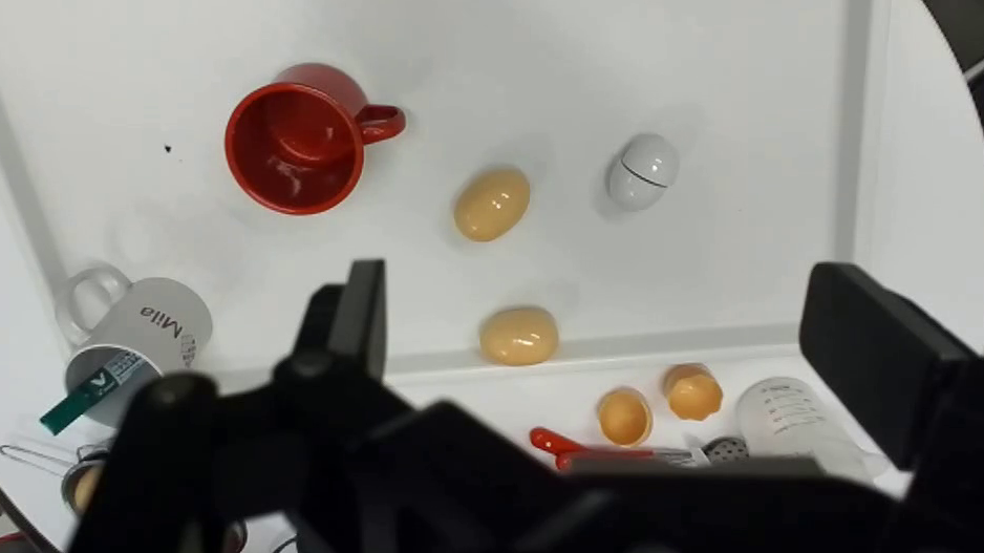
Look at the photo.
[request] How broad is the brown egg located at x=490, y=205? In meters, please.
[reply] 0.04 meters
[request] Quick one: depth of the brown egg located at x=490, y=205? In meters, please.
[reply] 0.56 meters
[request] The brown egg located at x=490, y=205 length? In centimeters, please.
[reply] 6 centimeters
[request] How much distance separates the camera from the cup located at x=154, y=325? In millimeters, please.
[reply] 600 millimeters
